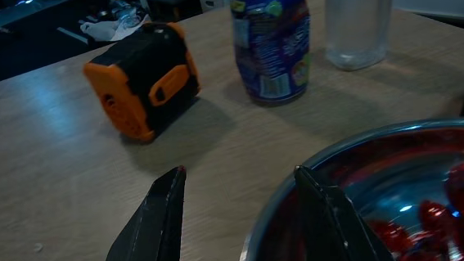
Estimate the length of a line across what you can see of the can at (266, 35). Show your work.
Physical size ≈ 6.0 cm
Edges: (234, 38), (308, 32)
Size in the image = √((308 - 234)² + (38 - 32)²) = 74 px
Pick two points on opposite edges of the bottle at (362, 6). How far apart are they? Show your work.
Physical size ≈ 5.3 cm
Edges: (326, 6), (390, 6)
Size in the image = 390 - 326 = 64 px
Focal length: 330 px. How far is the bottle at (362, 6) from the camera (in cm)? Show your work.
Depth = focal length × physical size / size in the image = 330 × 5.3 / 64 = 27.3 cm
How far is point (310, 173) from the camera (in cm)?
10.1
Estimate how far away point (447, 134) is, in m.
0.16
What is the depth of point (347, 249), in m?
0.07
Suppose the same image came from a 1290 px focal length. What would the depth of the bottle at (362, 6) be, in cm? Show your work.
Depth = focal length × physical size / size in the image = 1290 × 5.3 / 64 = 106.8 cm
